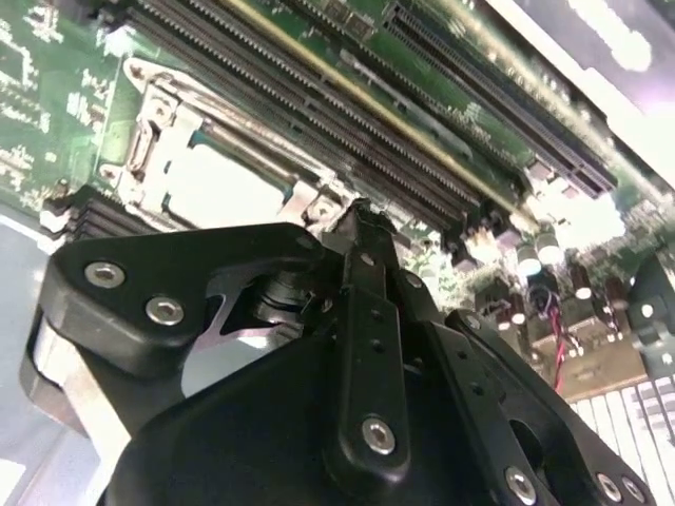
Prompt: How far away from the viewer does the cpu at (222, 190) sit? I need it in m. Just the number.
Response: 0.166

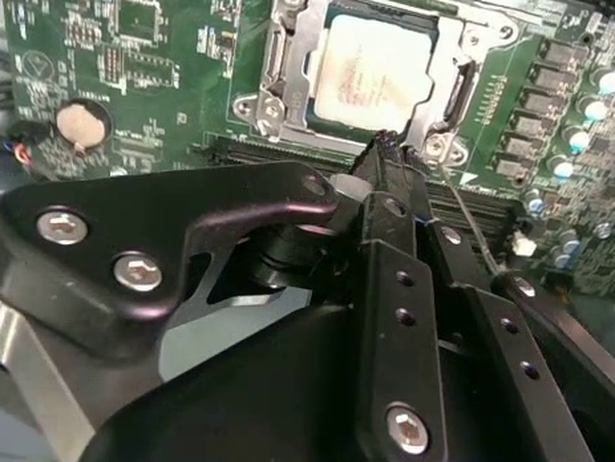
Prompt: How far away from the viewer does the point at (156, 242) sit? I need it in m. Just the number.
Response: 0.078

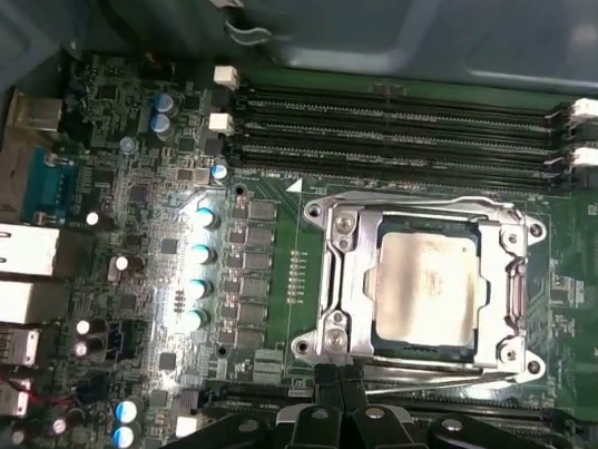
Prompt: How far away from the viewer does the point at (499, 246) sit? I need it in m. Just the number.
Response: 0.177

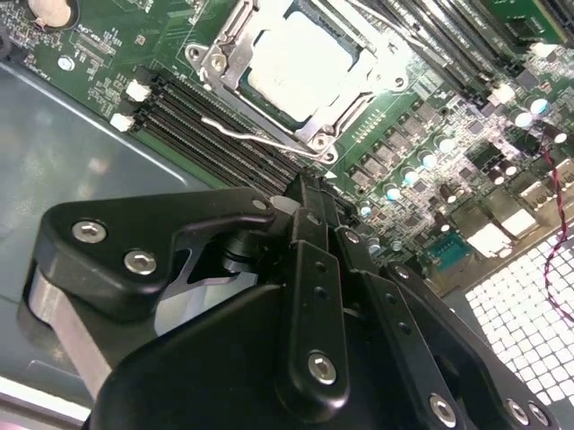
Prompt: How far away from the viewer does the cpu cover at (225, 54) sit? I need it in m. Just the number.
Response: 0.180

